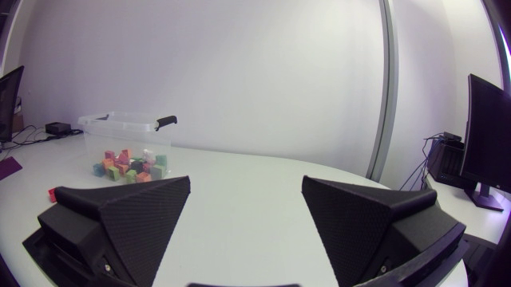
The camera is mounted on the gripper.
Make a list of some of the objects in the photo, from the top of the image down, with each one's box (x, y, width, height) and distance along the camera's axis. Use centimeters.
1. clear plastic bin: [78, 112, 98, 71], 36.9 cm
2. colored cube block: [105, 151, 10, 9], 37.8 cm
3. colored cube block: [117, 153, 12, 12], 37.8 cm
4. colored cube block: [156, 155, 12, 15], 45.6 cm
5. colored cube block: [102, 159, 12, 12], 38.6 cm
6. colored cube block: [130, 161, 14, 13], 38.3 cm
7. colored cube block: [93, 163, 12, 14], 39.5 cm
8. colored cube block: [115, 164, 14, 12], 38.7 cm
9. colored cube block: [150, 165, 16, 15], 43.9 cm
10. colored cube block: [107, 166, 13, 15], 39.3 cm
11. colored cube block: [125, 170, 12, 13], 39.2 cm
12. colored cube block: [136, 172, 15, 11], 39.1 cm

